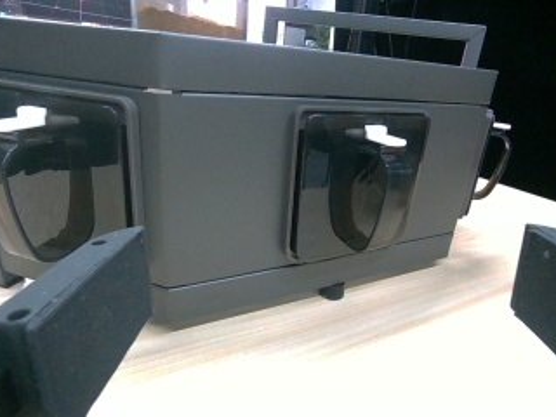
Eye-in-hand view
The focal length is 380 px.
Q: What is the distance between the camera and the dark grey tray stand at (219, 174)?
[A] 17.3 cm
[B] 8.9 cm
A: [A] 17.3 cm
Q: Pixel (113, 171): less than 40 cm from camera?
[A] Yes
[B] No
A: [A] Yes
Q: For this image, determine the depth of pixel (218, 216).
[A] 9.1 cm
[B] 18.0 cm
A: [B] 18.0 cm
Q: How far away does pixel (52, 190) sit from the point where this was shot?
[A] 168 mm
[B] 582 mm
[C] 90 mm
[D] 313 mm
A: [A] 168 mm
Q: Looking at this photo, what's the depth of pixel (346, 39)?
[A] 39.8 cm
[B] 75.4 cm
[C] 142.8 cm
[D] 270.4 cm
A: [C] 142.8 cm
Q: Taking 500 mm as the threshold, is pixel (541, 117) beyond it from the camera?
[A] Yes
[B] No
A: [A] Yes
